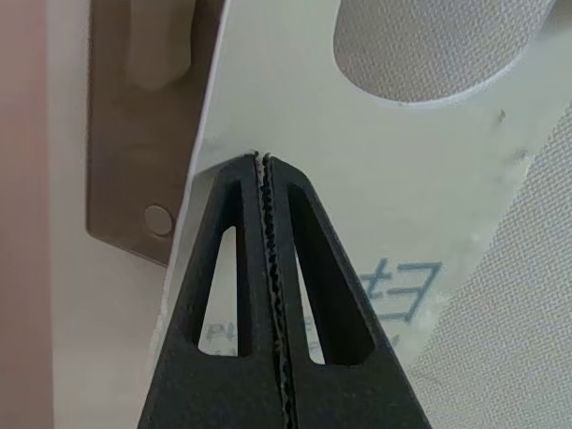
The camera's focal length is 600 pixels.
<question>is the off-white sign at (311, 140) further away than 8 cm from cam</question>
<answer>yes</answer>
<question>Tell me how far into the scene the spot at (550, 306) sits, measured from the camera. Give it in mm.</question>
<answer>209 mm</answer>
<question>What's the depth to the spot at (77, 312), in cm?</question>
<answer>30.3 cm</answer>
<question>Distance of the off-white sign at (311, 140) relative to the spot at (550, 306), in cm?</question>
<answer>11.2 cm</answer>
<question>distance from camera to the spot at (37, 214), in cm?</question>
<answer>40.8 cm</answer>
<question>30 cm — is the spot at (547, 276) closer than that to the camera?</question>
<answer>yes</answer>
